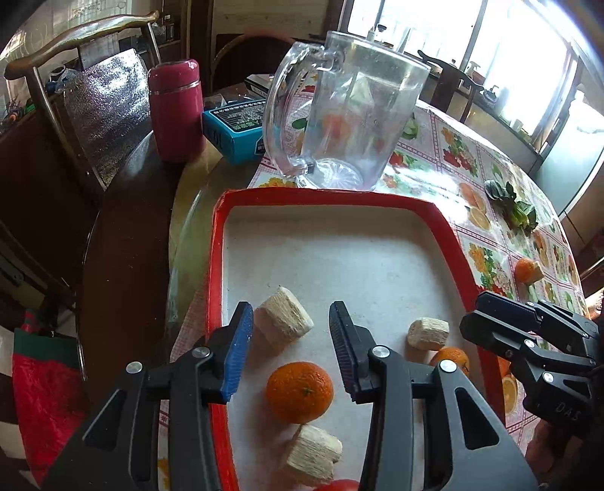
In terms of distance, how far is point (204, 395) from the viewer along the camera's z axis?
62mm

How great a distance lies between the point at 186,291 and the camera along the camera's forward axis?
0.156 m

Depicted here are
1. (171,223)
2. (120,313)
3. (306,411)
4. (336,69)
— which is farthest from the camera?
(171,223)

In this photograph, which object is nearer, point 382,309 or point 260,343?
point 260,343

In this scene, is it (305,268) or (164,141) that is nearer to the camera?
(305,268)

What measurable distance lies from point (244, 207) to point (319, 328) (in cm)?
10.7

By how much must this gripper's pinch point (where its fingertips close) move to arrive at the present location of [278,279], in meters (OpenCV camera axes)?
(-0.008, -0.012, 0.033)

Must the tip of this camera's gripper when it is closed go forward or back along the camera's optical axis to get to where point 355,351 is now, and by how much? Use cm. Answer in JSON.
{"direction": "back", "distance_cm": 5.1}

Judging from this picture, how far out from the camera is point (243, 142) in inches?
8.53

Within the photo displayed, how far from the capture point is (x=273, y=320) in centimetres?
12.5

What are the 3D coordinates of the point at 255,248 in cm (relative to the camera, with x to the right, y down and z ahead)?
(-2.6, 0.1, 17.2)

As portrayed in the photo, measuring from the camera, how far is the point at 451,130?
32.2 cm

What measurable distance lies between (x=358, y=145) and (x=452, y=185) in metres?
0.219

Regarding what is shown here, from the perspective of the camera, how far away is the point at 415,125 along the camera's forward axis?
30.7cm

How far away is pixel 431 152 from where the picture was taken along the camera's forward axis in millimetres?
298

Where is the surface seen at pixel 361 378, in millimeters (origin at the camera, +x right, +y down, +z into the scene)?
(25, 45, 69)

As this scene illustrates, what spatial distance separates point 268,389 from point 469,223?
0.310 metres

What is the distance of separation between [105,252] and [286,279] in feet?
0.637

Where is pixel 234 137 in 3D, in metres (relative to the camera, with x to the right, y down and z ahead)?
(-0.055, -0.109, 0.207)

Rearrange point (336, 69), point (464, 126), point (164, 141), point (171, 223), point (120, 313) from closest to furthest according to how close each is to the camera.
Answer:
point (336, 69) < point (120, 313) < point (171, 223) < point (164, 141) < point (464, 126)

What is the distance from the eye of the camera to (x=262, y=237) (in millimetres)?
177

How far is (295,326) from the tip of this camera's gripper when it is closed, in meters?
0.012

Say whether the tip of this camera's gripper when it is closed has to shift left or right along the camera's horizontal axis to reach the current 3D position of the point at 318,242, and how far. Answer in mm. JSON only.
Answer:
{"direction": "right", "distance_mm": 23}

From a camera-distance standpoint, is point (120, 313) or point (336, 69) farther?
point (120, 313)

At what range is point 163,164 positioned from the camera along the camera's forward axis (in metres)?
0.271

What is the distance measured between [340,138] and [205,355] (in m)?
0.168

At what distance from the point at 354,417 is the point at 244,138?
25.6 cm
